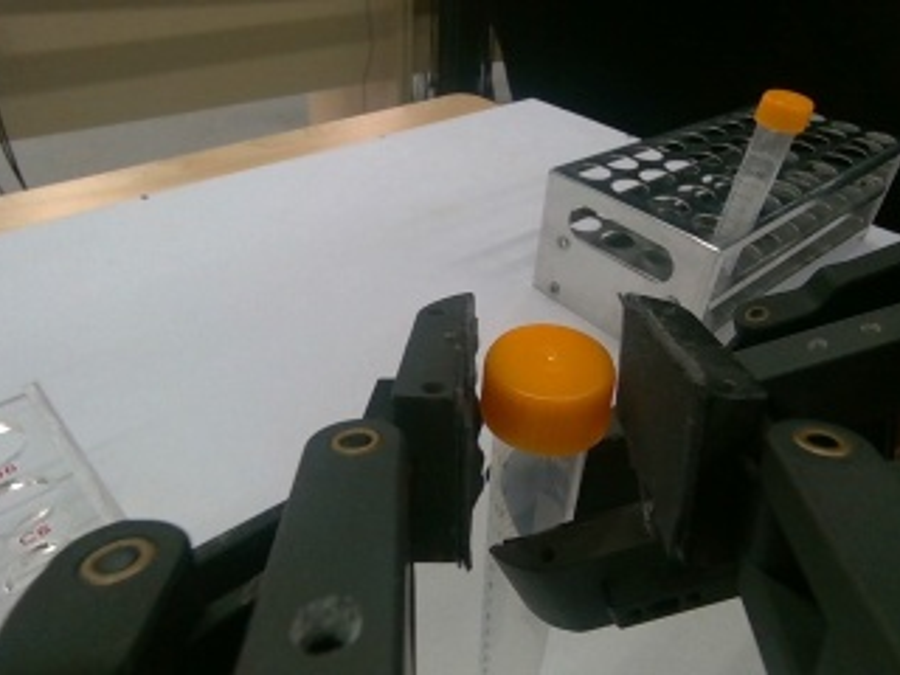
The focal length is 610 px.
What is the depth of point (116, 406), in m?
0.26
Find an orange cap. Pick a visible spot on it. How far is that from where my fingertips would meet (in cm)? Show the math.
Where the fingertips would meet: at (540, 348), depth ≈ 11.2 cm
Orange cap: at (547, 369), depth ≈ 9.2 cm
Forward = object depth - fingertip depth = 9.2 - 11.2 = -2.0 cm
Right of the fingertips ≈ -0.1 cm
Down from the fingertips ≈ 0.3 cm
Total distance = √(forward² + right² + down²) = √((-2.0)² + (-0.1)² + 0.3²) = 2.0 cm
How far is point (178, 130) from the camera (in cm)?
148.6
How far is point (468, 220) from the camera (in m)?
0.42
